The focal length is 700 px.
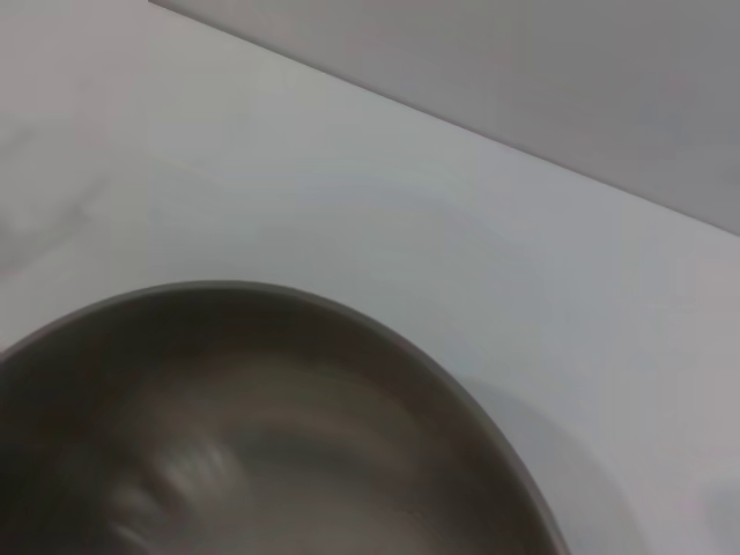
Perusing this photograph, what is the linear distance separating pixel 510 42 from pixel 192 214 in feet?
0.677

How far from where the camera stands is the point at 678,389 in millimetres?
361

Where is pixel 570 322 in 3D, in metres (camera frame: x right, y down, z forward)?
(0.103, 0.023, 0.375)

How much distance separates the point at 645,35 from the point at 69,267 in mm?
330

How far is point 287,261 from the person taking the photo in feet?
1.302

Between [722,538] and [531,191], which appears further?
[531,191]

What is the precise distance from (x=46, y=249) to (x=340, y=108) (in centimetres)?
19.9

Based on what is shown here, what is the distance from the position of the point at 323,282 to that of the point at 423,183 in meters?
0.091

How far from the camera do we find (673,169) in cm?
40.7

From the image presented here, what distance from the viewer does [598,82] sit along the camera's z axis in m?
0.379

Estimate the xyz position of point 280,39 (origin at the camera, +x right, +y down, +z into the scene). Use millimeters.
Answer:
(-66, -162, 475)

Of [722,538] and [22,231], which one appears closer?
[722,538]

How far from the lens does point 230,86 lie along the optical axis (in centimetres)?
47.3

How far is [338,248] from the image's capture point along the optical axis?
0.401 meters

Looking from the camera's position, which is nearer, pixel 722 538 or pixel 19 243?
pixel 722 538

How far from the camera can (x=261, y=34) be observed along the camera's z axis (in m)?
0.481

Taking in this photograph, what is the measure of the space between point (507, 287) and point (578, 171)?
103 millimetres

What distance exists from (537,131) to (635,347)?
144 millimetres

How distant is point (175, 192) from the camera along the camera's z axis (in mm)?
426

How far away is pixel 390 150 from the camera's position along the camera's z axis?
0.439m

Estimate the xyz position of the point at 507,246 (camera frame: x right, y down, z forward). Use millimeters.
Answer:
(74, -18, 400)
